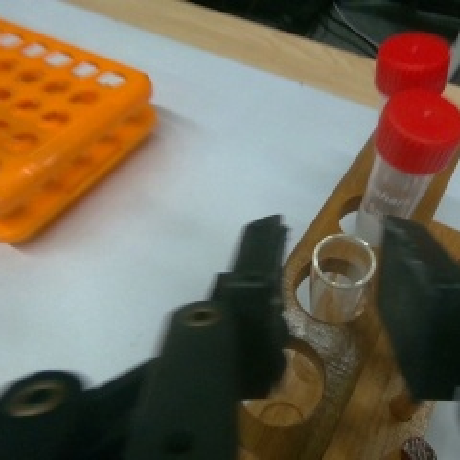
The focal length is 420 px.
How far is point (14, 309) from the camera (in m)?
0.21
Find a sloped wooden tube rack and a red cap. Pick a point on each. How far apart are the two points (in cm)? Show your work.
Sloped wooden tube rack: at (349, 390), depth: about 10.7 cm
Red cap: at (422, 123), depth: about 10.1 cm
Difference across the image: about 6.9 cm
Depth difference = 10.7 - 10.1 = 0.6 cm
Total distance = sqrt(difference across the image^2 + depth difference^2) = sqrt(6.9^2 + 0.6^2) = 6.9 cm
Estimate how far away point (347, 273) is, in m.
0.12
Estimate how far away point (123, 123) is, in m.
0.26
